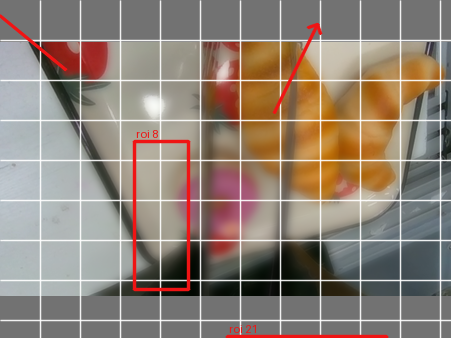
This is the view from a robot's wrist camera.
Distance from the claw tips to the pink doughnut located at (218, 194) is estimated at 101 mm.
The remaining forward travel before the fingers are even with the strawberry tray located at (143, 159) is 104 mm.
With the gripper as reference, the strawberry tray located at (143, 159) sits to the left.
